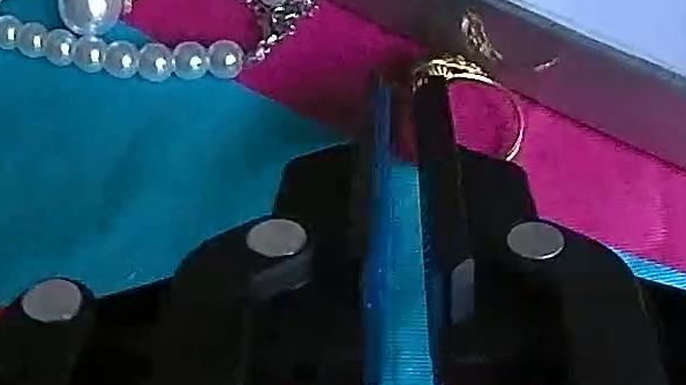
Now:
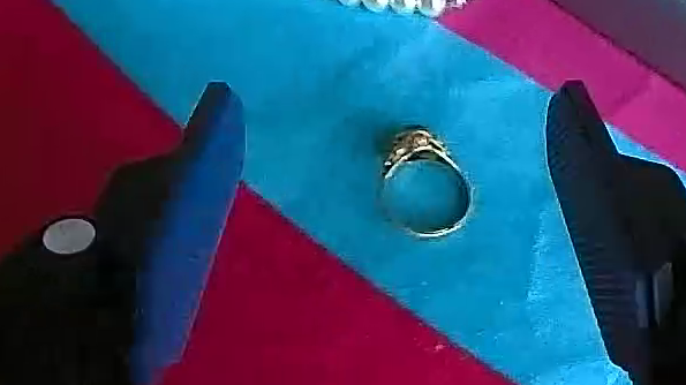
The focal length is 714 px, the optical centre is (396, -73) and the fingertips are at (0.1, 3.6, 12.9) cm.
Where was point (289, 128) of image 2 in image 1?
[71, 242]
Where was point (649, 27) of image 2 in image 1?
[512, 45]
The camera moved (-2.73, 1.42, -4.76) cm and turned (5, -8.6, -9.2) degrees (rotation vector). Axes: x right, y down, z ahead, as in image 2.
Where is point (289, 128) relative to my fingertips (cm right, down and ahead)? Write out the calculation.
In image 1: (71, 242)
Lens distortion: too large to triangulate
Estimated depth ≈ 16.2 cm
Right of the camera ≈ -2.5 cm
Down from the camera ≈ 4.7 cm
Offset = (right, down, depth) − fingertips = (-2.5, 4.7, 16.2) − (0.1, 3.6, 12.9) = (-2.6, 1.1, 3.3) cm
Would the fingertips close on that exact spot? no
